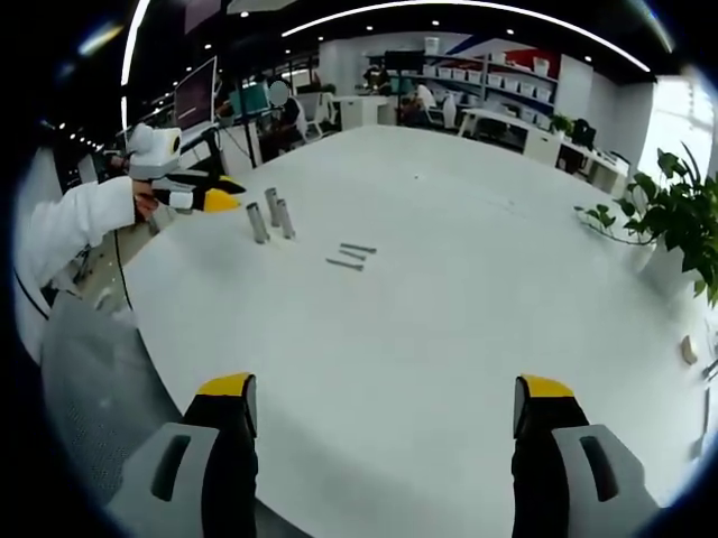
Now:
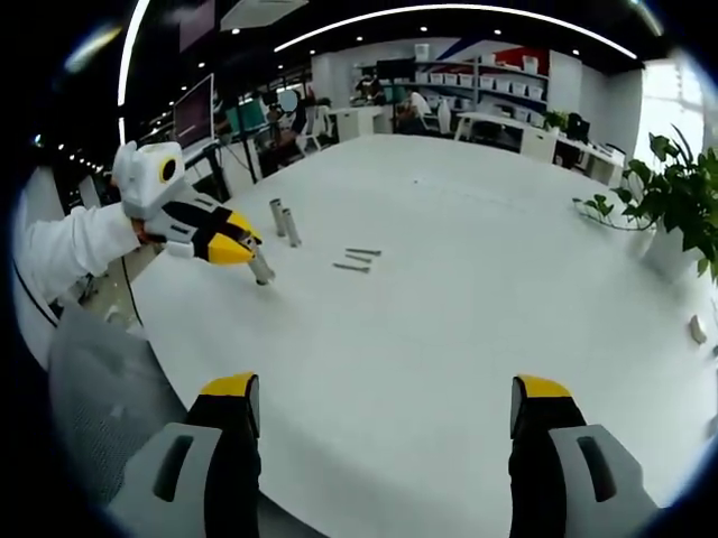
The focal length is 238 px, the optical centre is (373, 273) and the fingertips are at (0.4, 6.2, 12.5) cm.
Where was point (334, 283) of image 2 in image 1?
[327, 279]
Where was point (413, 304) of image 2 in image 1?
[407, 306]
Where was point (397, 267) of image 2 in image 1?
[393, 264]
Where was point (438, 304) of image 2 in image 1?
[432, 307]
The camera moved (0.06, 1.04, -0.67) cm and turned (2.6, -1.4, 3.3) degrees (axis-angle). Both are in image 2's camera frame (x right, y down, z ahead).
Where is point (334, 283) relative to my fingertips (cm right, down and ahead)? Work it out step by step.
Same point in image 1: (327, 279)
Lens distortion: small
With the camera's turn undone = (327, 279) rotated by (-2.6, 1.4, -3.3) degrees = (334, 292)
Parallax in y = 292 - 283 = 9 px, too small to triangulate
Depth ≈ 29.3 cm
Right of the camera = (x - centre x) · depth / focal length = (334 - 373) · 29.3 / 238 = -4.8 cm
Down from the camera = (y - centre y) · depth / focal length = (283 - 273) · 29.3 / 238 = 1.2 cm
From the fingertips = (right, down, depth) - fingertips = (-4.8, 1.2, 29.3) - (0.4, 6.2, 12.5) = (-5.2, -5.0, 16.8) cm
Between the fingers? no
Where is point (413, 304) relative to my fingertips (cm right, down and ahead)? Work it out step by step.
Same point in image 1: (407, 306)
Lens distortion: small
With the camera's turn undone = (407, 306) rotated by (-2.6, 1.4, -3.3) degrees = (415, 315)
Parallax in y = 315 - 304 = 11 px
Pixels from centre = 315 - 273 = 42 px
Depth = (focal length · move down - pixels from centre · move ahead) / parallax = (238 · 1.04 - 42 · (-0.67)) / 11 = (247.52 - (-28.14)) / 11 = 275.66 / 11 = 25.1 cm
Right of the camera = (x - centre x) · depth / focal length = (413 - 373) · 25.1 / 238 = 4.2 cm
Down from the camera = (y - centre y) · depth / focal length = (304 - 273) · 25.1 / 238 = 3.3 cm
From the fingertips = (right, down, depth) - fingertips = (4.2, 3.3, 25.1) - (0.4, 6.2, 12.5) = (3.8, -2.9, 12.6) cm
Between the fingers? no
